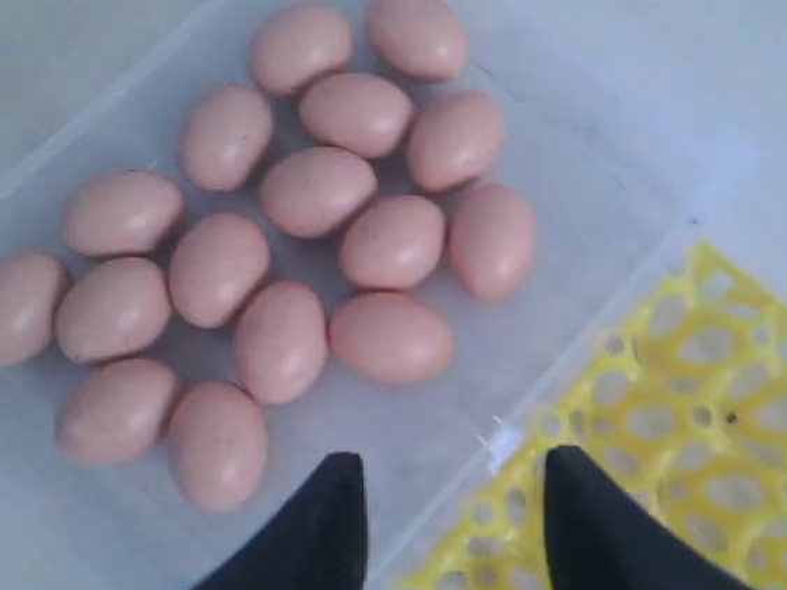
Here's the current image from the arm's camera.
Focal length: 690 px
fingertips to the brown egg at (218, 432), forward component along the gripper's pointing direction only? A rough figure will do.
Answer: 17 cm
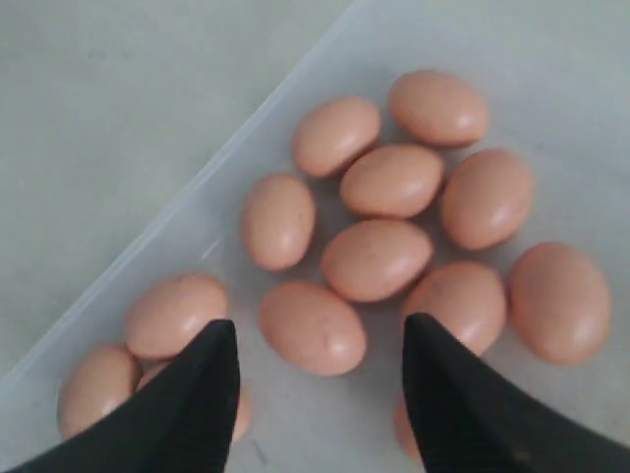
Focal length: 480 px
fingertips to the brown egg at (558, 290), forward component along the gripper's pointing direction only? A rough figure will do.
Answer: 10 cm
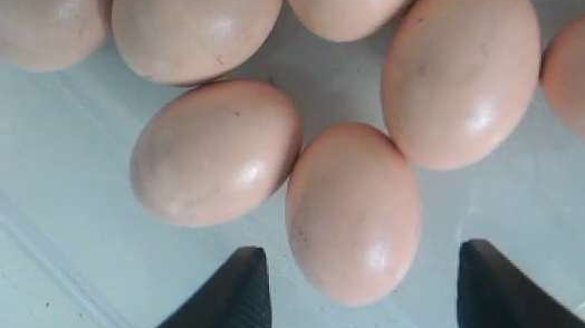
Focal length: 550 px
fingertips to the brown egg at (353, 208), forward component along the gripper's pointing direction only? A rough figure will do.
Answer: 4 cm
